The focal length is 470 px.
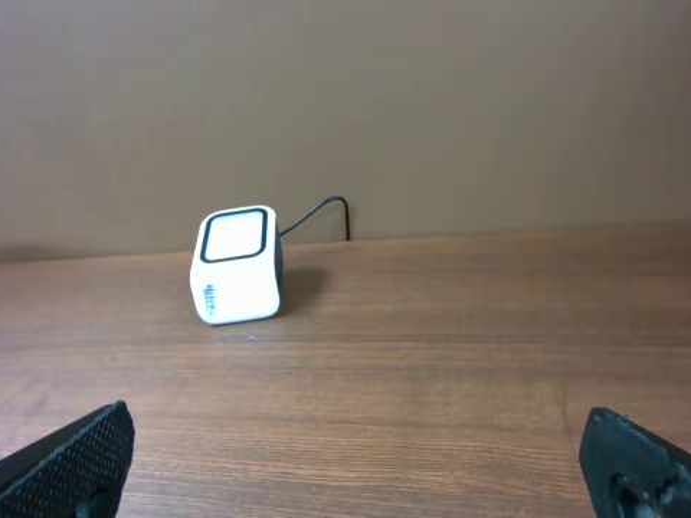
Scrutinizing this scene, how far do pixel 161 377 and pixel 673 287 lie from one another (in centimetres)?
49.1

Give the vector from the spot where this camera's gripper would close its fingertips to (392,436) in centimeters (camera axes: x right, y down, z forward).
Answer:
(3.1, 9.1, 23.4)

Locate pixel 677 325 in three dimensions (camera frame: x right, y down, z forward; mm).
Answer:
(282, 57, 387)

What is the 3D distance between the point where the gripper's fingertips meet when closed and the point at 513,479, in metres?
0.24

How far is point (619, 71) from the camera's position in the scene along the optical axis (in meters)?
0.49

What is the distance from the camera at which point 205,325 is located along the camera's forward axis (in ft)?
1.65

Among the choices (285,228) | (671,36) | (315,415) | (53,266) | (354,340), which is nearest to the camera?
(315,415)

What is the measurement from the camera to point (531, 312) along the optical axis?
437 millimetres

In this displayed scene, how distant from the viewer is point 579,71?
1.649 feet

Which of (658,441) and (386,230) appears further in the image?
(386,230)

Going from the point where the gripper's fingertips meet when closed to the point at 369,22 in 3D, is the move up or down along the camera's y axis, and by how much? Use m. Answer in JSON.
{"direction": "up", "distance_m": 0.299}

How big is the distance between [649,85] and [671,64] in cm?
2.7

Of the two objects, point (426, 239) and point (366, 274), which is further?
point (426, 239)

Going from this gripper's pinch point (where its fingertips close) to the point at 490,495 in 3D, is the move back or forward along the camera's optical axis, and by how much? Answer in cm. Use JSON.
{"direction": "forward", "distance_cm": 18.2}

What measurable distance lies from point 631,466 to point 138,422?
0.39m

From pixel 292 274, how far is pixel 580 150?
37.6cm

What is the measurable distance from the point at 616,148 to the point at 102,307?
0.65m

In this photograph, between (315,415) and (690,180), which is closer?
(315,415)

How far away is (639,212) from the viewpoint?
56.4cm

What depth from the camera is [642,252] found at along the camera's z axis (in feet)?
1.66

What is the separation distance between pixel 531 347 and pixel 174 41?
1.731ft

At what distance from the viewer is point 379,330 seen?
44.8 centimetres

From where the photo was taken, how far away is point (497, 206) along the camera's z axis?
0.59 metres

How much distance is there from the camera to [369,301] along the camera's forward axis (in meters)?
0.50

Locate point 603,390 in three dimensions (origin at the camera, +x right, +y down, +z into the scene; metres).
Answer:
(0.190, 0.097, 0.337)

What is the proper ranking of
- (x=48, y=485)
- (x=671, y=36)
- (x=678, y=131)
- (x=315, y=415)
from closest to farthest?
(x=48, y=485), (x=315, y=415), (x=671, y=36), (x=678, y=131)

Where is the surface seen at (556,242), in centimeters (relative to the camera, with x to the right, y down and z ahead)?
(25.5, -2.0, 55.6)
